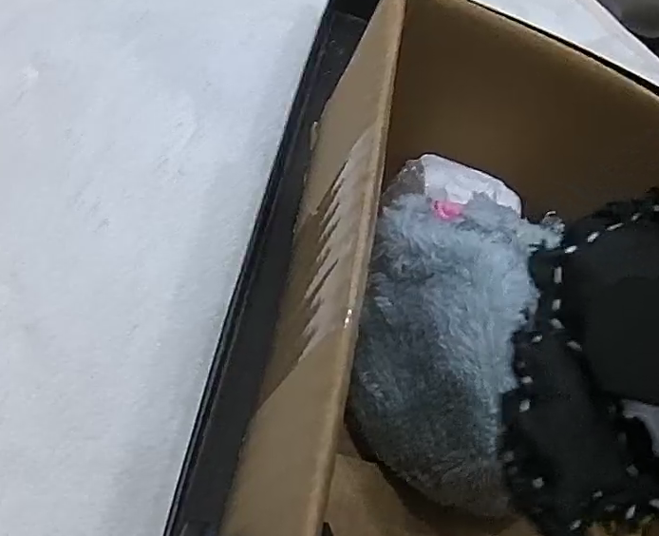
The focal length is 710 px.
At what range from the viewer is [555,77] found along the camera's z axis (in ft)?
0.703

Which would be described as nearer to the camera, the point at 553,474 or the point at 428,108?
the point at 553,474

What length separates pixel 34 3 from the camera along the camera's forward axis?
29.4 cm

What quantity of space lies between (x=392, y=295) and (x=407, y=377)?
2.3cm

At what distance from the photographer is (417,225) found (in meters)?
0.192

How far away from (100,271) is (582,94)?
168 mm

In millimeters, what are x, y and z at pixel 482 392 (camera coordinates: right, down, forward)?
(38, 29, 168)

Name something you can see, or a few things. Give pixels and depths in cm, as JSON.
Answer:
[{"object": "black stitched toy", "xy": [564, 460], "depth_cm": 15.4}, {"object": "open cardboard box", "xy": [555, 118], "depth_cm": 22.5}, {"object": "grey fluffy plush", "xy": [431, 346], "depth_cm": 17.9}]

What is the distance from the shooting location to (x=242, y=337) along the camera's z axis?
0.217 metres

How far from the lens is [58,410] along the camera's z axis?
0.638 feet

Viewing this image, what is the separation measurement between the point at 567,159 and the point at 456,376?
0.105 meters

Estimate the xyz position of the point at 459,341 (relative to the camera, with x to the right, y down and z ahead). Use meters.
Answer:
(0.032, 0.018, 0.174)

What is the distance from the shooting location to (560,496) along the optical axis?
15.4 centimetres

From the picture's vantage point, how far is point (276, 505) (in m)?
0.123

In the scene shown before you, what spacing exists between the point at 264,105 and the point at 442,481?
17.4cm

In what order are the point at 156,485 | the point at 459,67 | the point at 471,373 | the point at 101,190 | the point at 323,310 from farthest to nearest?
the point at 101,190
the point at 459,67
the point at 156,485
the point at 471,373
the point at 323,310

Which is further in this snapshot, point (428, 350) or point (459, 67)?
point (459, 67)

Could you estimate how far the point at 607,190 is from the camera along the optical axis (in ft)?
0.797
